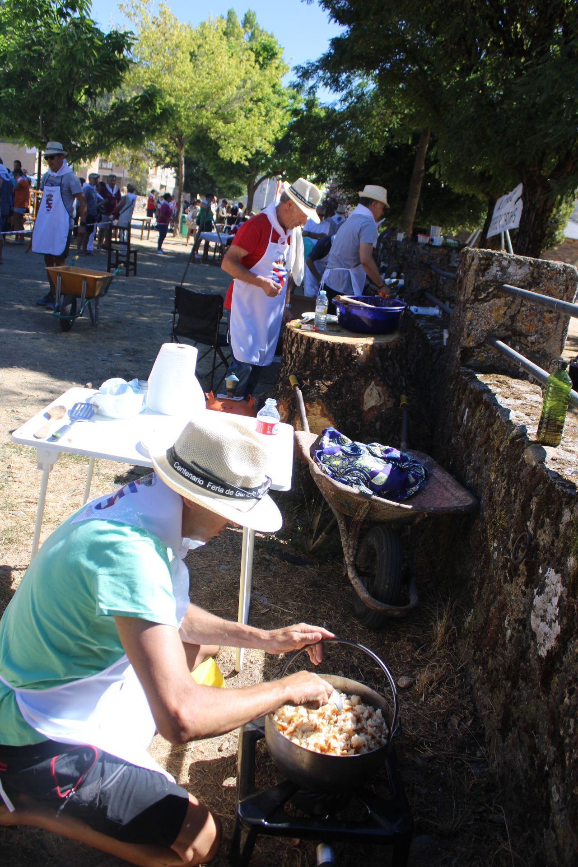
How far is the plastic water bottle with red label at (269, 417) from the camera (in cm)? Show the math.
Opposite edges: (270, 398), (265, 435)
True size parallel to the image plane ≈ 18.5 cm
Apparent size = √((270 - 265)² + (435 - 398)²) = 37 px
Focal length ≈ 650 px
Depth = focal length × true size / apparent size = 650 × 18.5 / 37 = 325.0 cm
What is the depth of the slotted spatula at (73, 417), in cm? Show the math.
Opposite edges: (51, 436), (94, 409)
True size parallel to the image plane ≈ 24.3 cm
Apparent size = √((94 - 51)² + (436 - 409)²) = 51 px
Depth = focal length × true size / apparent size = 650 × 24.3 / 51 = 309.7 cm
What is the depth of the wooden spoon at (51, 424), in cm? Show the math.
Opposite edges: (61, 405), (44, 438)
True size parallel to the image plane ≈ 16.7 cm
Apparent size = √((61 - 44)² + (438 - 405)²) = 37 px
Depth = focal length × true size / apparent size = 650 × 16.7 / 37 = 293.4 cm
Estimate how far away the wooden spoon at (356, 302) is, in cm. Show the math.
Opposite edges: (336, 297), (376, 307)
True size parallel to the image plane ≈ 33.0 cm
Apparent size = √((376 - 336)² + (307 - 297)²) = 41 px
Depth = focal length × true size / apparent size = 650 × 33.0 / 41 = 523.2 cm
